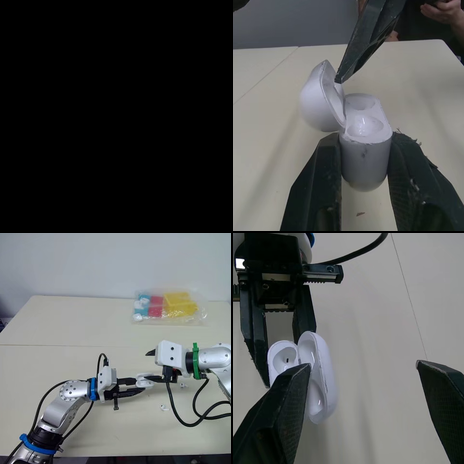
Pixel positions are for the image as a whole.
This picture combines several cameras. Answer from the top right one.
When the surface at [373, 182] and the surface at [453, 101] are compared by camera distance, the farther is the surface at [453, 101].
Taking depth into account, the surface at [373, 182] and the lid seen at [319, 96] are 40 millimeters apart.
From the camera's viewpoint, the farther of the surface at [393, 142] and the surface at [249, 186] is the surface at [249, 186].
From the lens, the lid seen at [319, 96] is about 80 millimeters away.
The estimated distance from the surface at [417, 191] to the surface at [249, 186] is 187 millimeters.
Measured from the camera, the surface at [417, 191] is 60 millimeters away.
